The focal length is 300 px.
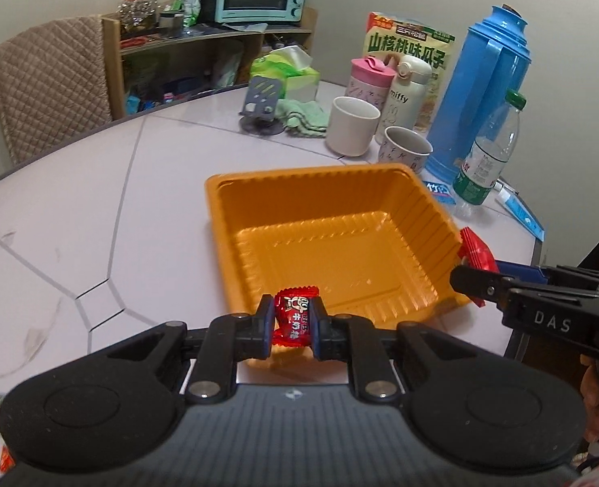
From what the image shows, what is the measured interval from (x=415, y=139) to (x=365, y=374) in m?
0.502

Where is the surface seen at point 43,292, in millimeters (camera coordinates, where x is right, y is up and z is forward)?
(-289, -61, 248)

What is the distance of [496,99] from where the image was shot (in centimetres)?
36.5

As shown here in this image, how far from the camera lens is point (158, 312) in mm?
274

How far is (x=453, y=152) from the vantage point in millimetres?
479

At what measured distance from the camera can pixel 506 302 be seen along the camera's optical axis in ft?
0.419

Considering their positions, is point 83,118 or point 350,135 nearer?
point 350,135

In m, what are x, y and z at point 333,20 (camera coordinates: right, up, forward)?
(0.155, 0.983, 1.067)

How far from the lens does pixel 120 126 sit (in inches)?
18.70

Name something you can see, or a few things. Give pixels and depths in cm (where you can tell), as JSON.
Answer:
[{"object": "wooden shelf", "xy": [203, 35], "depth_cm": 84.6}, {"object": "patterned mug", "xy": [405, 149]}, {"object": "small red candy", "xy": [295, 316], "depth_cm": 14.7}, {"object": "pale round table", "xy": [98, 200], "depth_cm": 35.1}, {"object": "green-capped water bottle", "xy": [489, 151]}, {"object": "white flask", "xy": [405, 90], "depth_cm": 46.1}]

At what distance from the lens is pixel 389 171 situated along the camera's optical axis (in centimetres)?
38.7

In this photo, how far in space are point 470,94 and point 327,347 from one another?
461 millimetres

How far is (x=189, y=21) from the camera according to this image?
923 mm

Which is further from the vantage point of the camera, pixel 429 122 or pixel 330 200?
pixel 429 122

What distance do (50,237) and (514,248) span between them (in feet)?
2.364

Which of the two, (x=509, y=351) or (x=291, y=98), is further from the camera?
(x=291, y=98)

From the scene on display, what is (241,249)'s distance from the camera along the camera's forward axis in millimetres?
337

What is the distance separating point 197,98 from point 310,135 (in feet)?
0.907
